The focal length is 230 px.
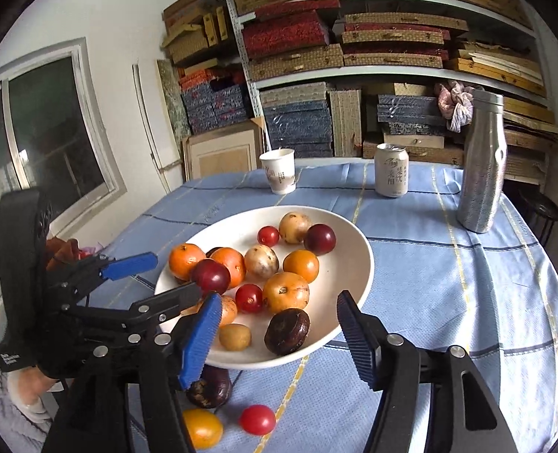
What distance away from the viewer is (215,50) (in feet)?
3.97

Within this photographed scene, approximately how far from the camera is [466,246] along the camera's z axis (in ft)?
0.78

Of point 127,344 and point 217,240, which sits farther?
point 217,240

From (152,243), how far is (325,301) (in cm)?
36.4

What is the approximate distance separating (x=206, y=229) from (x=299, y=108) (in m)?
1.11

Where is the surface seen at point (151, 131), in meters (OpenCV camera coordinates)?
(-0.863, -0.651, 1.275)

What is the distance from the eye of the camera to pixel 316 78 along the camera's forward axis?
1085 millimetres

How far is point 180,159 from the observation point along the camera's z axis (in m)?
1.54

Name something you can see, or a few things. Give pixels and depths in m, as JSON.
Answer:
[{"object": "dark brown fruit", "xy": [287, 331], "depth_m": 0.163}, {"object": "white plate", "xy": [357, 244], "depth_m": 0.254}]

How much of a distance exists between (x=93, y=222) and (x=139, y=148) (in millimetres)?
563

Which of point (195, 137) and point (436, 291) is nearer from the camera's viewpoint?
point (436, 291)

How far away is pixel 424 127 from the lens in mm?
938

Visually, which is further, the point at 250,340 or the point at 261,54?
the point at 261,54

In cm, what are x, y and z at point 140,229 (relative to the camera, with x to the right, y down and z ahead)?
(-33.0, 0.5, 47.2)

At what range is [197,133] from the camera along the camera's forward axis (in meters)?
1.47

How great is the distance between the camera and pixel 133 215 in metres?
1.25

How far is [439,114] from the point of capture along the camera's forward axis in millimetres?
868

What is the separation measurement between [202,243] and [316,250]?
0.553 feet
